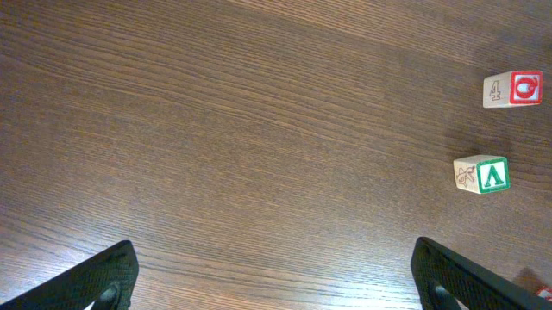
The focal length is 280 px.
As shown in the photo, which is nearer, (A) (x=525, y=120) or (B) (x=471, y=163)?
(B) (x=471, y=163)

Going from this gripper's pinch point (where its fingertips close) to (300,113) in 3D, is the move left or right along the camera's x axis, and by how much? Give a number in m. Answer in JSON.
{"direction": "right", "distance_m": 0.024}

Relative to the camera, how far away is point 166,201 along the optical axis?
26.9 centimetres

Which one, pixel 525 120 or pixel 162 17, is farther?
pixel 525 120

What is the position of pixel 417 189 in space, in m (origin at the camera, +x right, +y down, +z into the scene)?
(0.143, 0.034, 0.282)

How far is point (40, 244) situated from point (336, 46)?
34.1cm

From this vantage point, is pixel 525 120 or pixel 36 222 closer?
pixel 36 222

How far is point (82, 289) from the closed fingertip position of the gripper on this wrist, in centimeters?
5.4

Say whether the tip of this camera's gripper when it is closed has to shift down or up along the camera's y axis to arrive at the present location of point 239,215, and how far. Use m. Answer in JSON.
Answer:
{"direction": "down", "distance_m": 0.025}

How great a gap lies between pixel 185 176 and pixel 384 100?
0.208m

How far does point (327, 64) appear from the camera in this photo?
0.270m

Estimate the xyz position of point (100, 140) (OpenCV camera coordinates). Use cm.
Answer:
(-16.6, -1.4, 26.2)

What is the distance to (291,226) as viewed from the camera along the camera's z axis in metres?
0.278

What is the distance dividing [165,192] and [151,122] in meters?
0.068

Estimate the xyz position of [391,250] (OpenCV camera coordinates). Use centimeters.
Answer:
(11.7, 9.7, 28.5)

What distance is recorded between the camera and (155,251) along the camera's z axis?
0.272 meters

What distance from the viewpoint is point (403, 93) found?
27.6cm

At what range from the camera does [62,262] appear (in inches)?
10.53

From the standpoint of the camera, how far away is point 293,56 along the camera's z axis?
268mm

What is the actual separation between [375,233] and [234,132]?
174 millimetres

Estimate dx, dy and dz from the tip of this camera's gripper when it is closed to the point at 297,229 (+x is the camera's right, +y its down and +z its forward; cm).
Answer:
(2.1, 4.0, 18.3)

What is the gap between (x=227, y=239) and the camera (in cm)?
27.5

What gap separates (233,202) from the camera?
0.273 metres

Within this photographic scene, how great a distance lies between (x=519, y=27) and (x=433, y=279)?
1.058ft

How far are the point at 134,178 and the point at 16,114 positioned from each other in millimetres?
121
